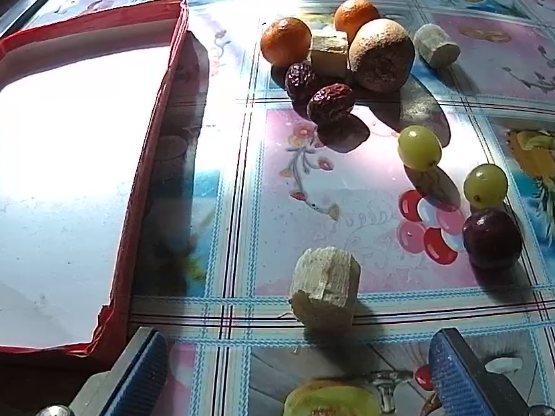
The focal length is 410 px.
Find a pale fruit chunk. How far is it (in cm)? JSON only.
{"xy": [323, 294], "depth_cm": 14.9}
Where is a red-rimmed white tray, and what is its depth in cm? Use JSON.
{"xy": [8, 233], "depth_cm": 19.5}
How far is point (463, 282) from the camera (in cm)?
18.0
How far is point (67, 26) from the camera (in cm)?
30.4
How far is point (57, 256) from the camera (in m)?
0.187
